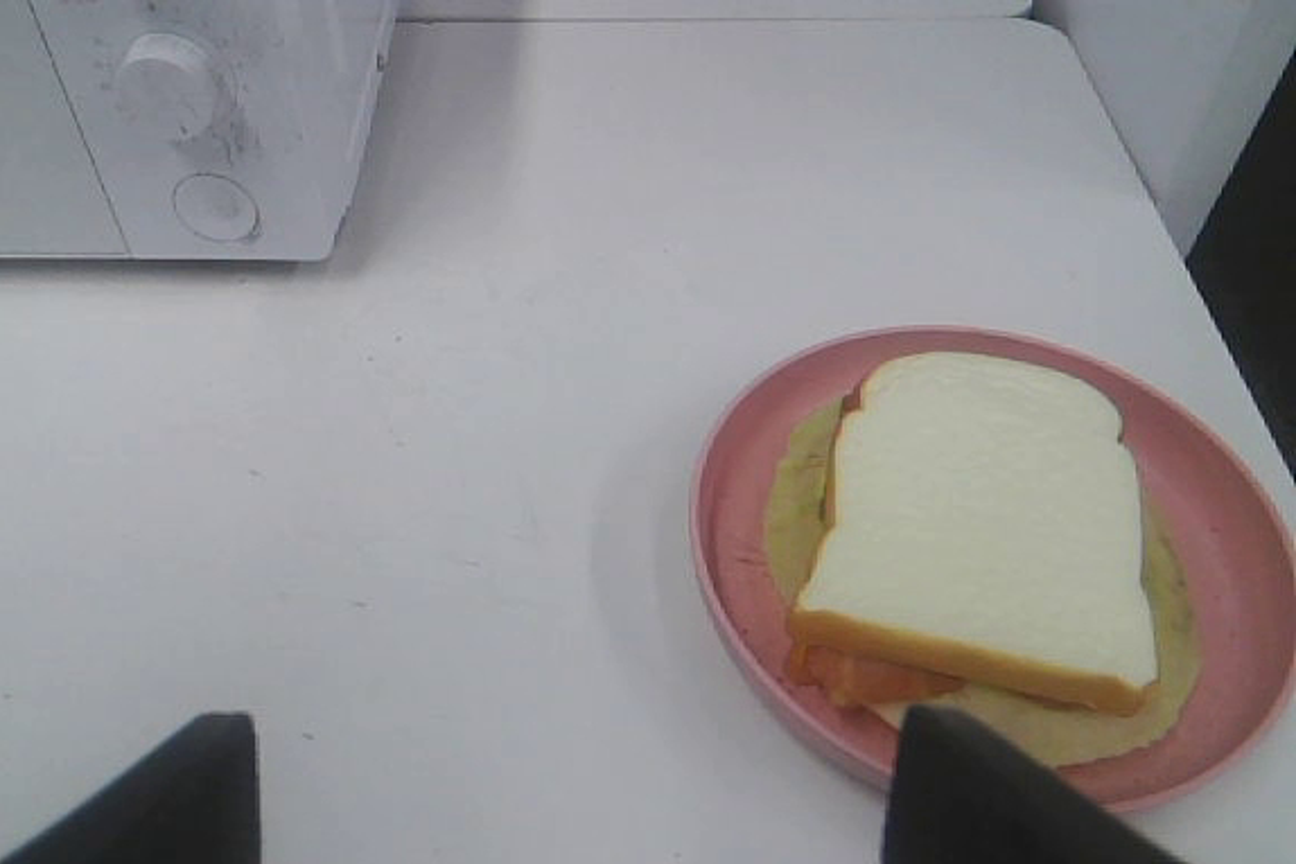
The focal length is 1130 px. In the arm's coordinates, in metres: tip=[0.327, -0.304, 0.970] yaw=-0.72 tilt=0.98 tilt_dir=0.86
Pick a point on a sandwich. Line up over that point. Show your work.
Sandwich: at (985, 535)
Where the gripper would land: below the picture
Offset right in the picture: about 0.137 m
Offset up in the picture: about 0.159 m
Picture right, in the arm's axes = (cos(yaw), sin(yaw)) = (cos(-0.72), sin(-0.72)) = (0.752, -0.659)
Picture up, in the arm's axes = (-sin(yaw), cos(yaw)) = (0.659, 0.752)
Move = offset right * picture right + offset up * picture up = 0.137 * (0.752, -0.659) + 0.159 * (0.659, 0.752) = (0.208, 0.029) m
New position = tip + move = (0.327, -0.304) + (0.208, 0.029) = (0.535, -0.275) m
Length of the move = sqrt(0.208^2 + 0.029^2) = 0.210 m
Lined up to begin with (within 0.02 m)? 0.210 >= 0.02, so no
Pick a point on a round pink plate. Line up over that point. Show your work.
Round pink plate: at (732, 542)
Where the gripper would land: below the picture
Offset right in the picture: about 0.062 m
Offset up in the picture: about 0.187 m
Picture right, in the arm's axes = (cos(yaw), sin(yaw)) = (cos(-0.72), sin(-0.72)) = (0.752, -0.659)
Picture up, in the arm's axes = (-sin(yaw), cos(yaw)) = (0.659, 0.752)
Move = offset right * picture right + offset up * picture up = 0.062 * (0.752, -0.659) + 0.187 * (0.659, 0.752) = (0.170, 0.100) m
New position = tip + move = (0.327, -0.304) + (0.170, 0.100) = (0.497, -0.204) m
Length of the move = sqrt(0.170^2 + 0.100^2) = 0.197 m
Lined up to begin with (within 0.02 m)? 0.197 >= 0.02, so no
